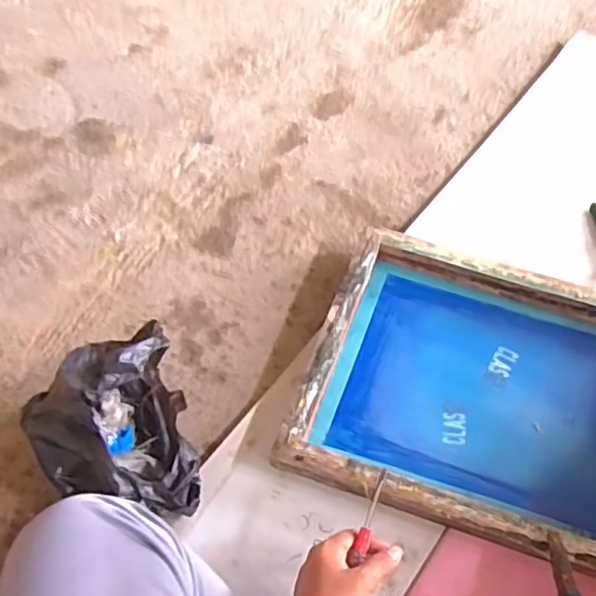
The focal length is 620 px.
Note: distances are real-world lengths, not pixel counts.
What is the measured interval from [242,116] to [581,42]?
620 mm

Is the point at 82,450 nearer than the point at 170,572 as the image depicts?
No

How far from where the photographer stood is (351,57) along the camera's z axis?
3.702 ft

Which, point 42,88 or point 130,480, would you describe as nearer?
point 130,480

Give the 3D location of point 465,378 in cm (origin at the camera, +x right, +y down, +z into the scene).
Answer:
(21.8, 10.5, 77.8)

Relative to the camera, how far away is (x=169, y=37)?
45.82 inches

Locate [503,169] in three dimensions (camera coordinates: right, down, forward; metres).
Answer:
(0.326, -0.200, 0.961)

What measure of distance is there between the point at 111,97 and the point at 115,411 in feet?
1.909

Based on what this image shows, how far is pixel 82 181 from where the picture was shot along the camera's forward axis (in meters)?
0.989

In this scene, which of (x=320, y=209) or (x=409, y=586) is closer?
(x=409, y=586)

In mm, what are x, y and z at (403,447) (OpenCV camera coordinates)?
(129, 183, 732)

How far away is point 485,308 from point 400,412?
7.58 inches

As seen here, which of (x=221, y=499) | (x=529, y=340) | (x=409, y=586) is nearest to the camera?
(x=409, y=586)

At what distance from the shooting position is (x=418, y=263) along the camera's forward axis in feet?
2.773

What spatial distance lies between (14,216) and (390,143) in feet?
1.894

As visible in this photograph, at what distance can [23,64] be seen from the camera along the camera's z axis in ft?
3.692

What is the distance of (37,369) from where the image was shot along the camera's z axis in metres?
0.824

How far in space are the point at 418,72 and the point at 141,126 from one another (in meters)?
0.484

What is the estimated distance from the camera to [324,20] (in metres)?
1.182

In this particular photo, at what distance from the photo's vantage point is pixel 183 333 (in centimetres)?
84.3

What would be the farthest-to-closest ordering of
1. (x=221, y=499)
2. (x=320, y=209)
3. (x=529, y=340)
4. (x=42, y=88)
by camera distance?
1. (x=42, y=88)
2. (x=320, y=209)
3. (x=529, y=340)
4. (x=221, y=499)

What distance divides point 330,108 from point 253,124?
132 millimetres

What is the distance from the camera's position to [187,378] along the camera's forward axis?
81.0cm
